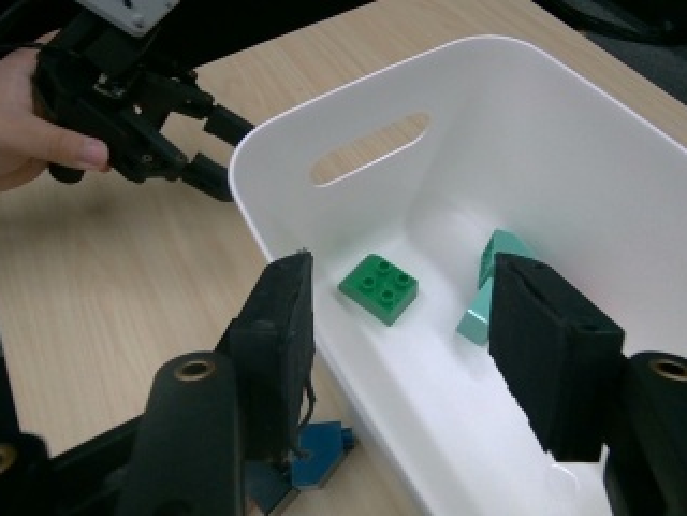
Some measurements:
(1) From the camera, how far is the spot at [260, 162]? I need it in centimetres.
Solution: The depth is 23.3 centimetres.
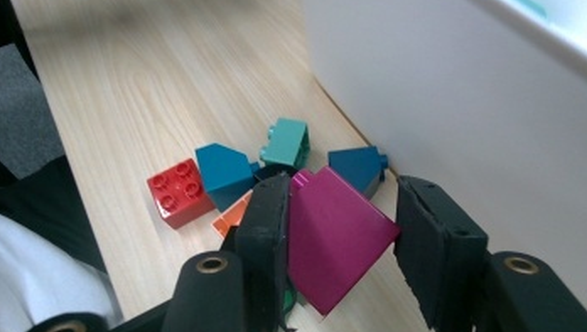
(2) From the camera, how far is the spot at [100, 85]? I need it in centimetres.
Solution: The depth is 30.8 centimetres.
